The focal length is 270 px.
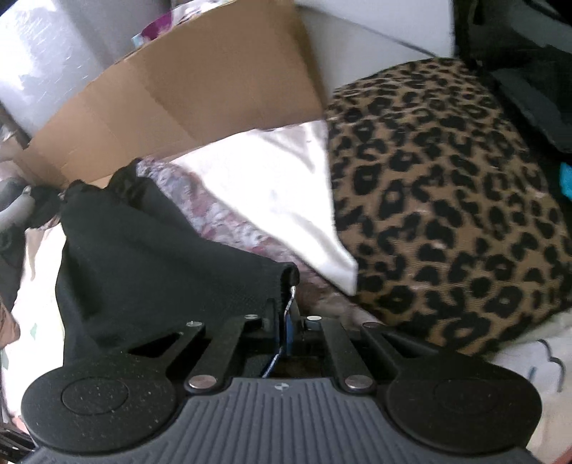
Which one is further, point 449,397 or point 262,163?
point 262,163

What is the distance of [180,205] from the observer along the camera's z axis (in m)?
0.340

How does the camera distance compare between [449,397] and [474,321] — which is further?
[474,321]

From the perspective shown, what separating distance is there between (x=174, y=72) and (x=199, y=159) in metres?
0.141

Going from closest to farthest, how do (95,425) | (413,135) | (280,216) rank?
(95,425) < (413,135) < (280,216)

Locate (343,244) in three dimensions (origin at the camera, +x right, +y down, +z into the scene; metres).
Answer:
(0.044, 0.002, 0.200)

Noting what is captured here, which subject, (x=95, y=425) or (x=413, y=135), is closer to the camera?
(x=95, y=425)

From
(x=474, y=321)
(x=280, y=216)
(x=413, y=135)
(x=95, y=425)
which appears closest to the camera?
(x=95, y=425)

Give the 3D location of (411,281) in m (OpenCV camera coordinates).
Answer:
(0.088, 0.028, 0.170)

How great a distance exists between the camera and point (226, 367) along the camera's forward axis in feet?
0.205

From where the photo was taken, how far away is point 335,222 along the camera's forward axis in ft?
0.660

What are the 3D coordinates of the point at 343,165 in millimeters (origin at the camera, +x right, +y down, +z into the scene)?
(46, -60, 201)

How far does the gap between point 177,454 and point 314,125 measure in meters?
0.370

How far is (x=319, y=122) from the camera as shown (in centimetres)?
34.0

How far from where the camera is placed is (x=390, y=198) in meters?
0.179

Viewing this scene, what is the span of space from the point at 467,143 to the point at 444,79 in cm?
11.6

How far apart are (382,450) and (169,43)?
38.8 cm

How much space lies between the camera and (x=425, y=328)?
163mm

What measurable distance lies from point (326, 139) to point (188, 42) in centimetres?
21.9

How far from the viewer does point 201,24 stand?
0.218m

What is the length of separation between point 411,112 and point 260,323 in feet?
0.705

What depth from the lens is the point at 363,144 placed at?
20.0 cm

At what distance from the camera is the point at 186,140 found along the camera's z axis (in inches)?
16.14
